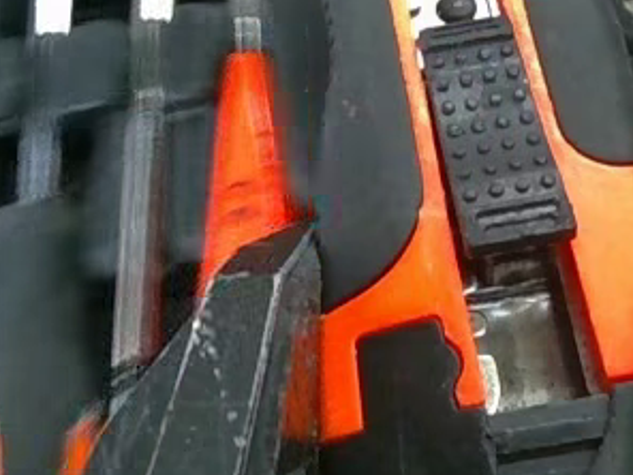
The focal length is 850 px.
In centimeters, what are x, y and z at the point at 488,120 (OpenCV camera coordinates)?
(1.9, -1.3, 9.0)

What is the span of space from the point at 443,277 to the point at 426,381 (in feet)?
0.04

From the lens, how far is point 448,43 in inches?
3.72

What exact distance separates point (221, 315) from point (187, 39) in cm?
9.0

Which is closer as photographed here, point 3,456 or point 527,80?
point 527,80

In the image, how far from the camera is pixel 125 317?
0.447 ft

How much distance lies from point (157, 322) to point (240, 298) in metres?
0.07

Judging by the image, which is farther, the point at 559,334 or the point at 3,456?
the point at 3,456

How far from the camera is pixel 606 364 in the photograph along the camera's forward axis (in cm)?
7.8

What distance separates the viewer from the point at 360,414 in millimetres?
81

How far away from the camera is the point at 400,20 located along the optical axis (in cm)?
9.8

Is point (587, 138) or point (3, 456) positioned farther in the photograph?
point (3, 456)

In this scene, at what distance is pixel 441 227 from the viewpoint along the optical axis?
0.282 ft

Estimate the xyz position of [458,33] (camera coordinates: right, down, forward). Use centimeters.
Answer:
(1.6, -2.4, 9.5)

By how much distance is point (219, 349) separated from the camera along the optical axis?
0.07 metres

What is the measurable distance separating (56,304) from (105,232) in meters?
0.01

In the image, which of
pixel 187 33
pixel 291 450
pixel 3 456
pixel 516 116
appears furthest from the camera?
pixel 187 33

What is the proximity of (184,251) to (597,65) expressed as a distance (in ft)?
0.25

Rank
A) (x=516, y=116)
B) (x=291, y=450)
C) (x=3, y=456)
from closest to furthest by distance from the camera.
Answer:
(x=291, y=450)
(x=516, y=116)
(x=3, y=456)

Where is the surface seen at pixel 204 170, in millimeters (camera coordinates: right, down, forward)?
(-18, -11, 143)

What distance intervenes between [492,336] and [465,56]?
3.2cm

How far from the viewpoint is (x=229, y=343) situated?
0.227ft

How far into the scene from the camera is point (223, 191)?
13.9 centimetres
